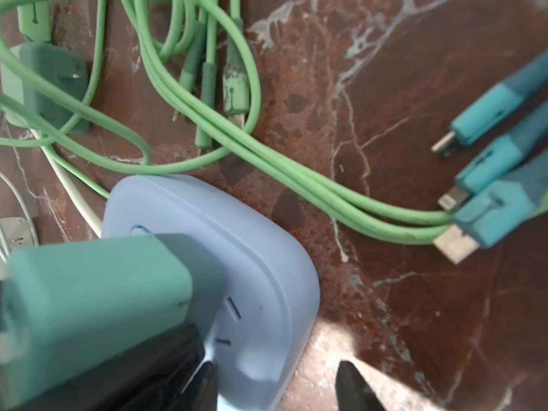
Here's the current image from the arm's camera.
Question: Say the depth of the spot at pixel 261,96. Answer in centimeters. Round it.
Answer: about 11 cm

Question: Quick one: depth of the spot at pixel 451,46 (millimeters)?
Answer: about 79 mm

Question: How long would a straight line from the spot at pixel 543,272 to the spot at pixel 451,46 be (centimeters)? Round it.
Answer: about 6 cm

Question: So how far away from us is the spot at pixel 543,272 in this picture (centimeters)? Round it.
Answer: about 7 cm

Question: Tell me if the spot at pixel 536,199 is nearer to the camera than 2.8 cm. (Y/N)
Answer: N

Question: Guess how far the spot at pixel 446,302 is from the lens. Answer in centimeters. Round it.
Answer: about 9 cm

